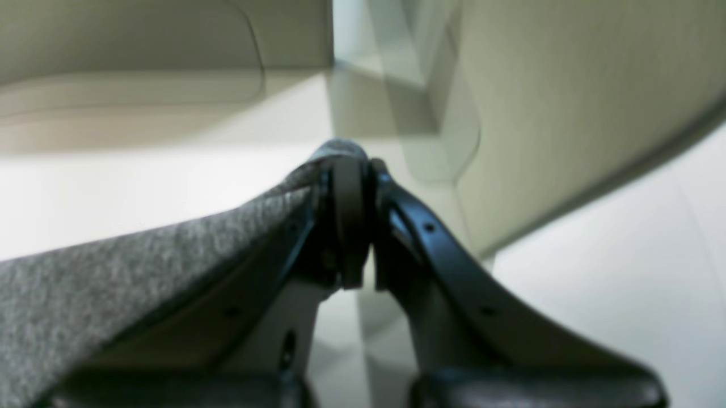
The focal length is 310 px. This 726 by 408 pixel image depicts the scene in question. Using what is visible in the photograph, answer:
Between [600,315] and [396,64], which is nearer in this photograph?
[600,315]

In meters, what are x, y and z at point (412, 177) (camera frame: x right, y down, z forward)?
(0.066, -0.037, 0.430)

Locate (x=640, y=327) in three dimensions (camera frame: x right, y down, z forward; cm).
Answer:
(33.7, 15.0, 37.4)

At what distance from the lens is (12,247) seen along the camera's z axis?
33.1 cm

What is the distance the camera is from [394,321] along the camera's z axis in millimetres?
342

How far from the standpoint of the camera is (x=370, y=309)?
344 mm

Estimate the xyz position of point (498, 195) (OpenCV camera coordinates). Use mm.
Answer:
(135, -9, 312)

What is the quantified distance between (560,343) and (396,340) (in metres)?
0.31

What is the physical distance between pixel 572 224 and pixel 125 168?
0.59m

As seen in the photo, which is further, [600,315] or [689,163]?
[689,163]

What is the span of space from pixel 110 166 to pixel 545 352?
488 millimetres

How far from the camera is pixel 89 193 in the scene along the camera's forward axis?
368 millimetres

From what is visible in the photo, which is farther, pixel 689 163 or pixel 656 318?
pixel 689 163

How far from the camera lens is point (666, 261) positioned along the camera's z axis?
41.9 centimetres

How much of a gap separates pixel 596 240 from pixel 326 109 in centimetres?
42.0

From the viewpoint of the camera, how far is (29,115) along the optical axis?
0.40 m

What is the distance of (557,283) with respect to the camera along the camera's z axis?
1.261 feet

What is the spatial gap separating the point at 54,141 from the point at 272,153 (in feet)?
0.89

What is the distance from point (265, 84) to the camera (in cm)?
47.1

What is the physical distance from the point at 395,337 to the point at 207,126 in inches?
14.38

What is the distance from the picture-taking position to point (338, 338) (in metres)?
0.33
